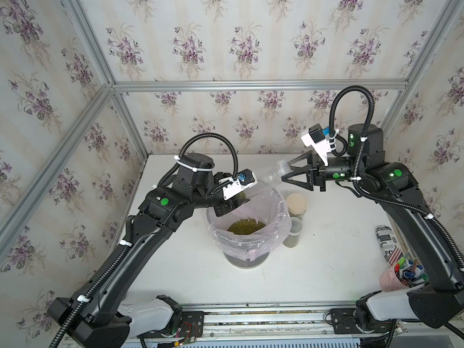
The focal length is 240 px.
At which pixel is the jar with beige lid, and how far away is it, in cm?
(297, 207), 85.6 cm
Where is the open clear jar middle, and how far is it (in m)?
(291, 241), 0.903 m
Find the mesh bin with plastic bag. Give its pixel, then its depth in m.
(247, 234), 0.661 m
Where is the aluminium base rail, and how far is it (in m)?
(273, 331), 0.738 m
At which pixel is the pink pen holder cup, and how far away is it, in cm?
(389, 280), 76.3 cm
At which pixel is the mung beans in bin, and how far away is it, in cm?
(244, 226), 93.3 cm
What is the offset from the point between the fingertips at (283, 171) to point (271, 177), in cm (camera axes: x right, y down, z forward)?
-3.1, 1.6, -1.5
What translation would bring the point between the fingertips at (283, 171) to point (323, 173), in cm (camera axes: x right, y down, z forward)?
7.8, 0.5, -7.8
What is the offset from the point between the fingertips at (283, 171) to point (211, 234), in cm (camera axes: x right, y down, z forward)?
-19.5, 17.5, 6.2
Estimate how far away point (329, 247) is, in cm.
91.8
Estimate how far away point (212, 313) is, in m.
0.773
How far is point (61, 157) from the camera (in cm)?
67.7
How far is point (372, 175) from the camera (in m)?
0.482
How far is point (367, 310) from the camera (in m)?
0.655
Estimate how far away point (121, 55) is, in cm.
88.8
